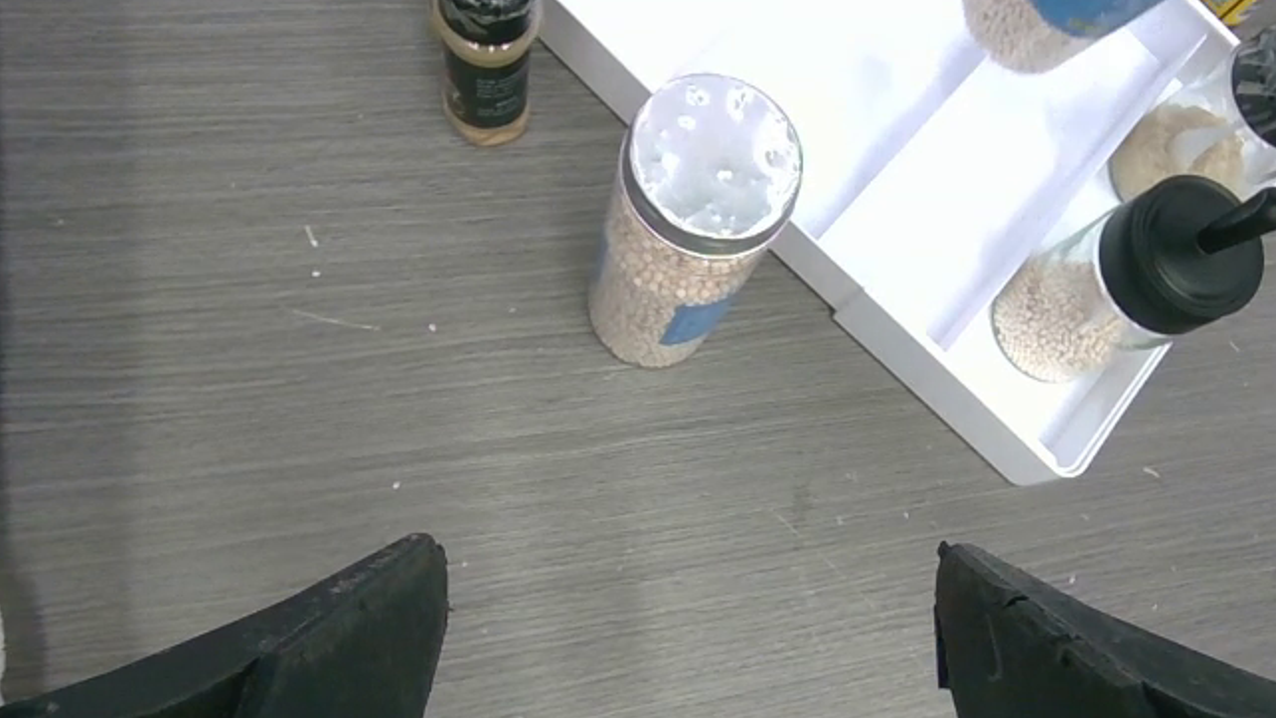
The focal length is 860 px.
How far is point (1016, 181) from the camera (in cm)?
46.2
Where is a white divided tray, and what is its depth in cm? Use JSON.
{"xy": [958, 148], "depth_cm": 45.7}
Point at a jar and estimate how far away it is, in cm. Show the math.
Position in the image: (712, 154)
Opposite edges: (610, 204), (771, 240)
Size in pixels = √((771 − 610)² + (240 − 204)²) = 165 px
True size ≈ 5.4 cm
Distance from the camera = focal length × true size / size in pixels = 860 × 5.4 / 165 = 28.1 cm
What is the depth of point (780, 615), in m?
0.40
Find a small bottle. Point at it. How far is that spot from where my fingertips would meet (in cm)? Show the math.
Where the fingertips would meet: pixel (688, 556), depth ≈ 14.9 cm
Small bottle: pixel (1157, 269), depth ≈ 34.1 cm
Ahead = object depth − fingertip depth = 34.1 − 14.9 = 19.2 cm
Right of the fingertips ≈ 18.4 cm
Down from the fingertips ≈ -9.1 cm
Straight-line distance = √(ahead² + right² + down²) = √(19.2² + 18.4² + (-9.1)²) = 28.1 cm
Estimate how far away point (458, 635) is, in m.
0.37
